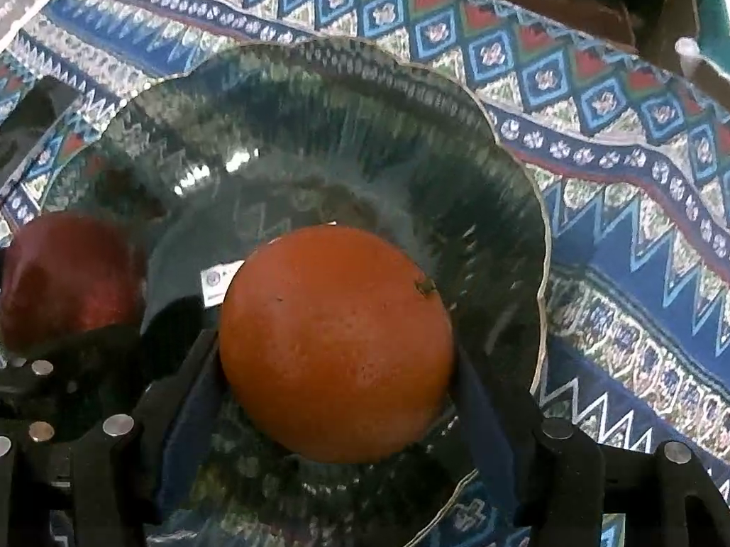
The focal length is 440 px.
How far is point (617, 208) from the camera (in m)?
0.157
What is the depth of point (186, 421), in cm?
8.2
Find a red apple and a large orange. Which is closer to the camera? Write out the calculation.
Red apple: pixel (70, 273), depth ≈ 13.9 cm
Large orange: pixel (334, 330), depth ≈ 9.7 cm
Compare the depths: 9.7 < 13.9
Closer: large orange
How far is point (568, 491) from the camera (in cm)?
5.6
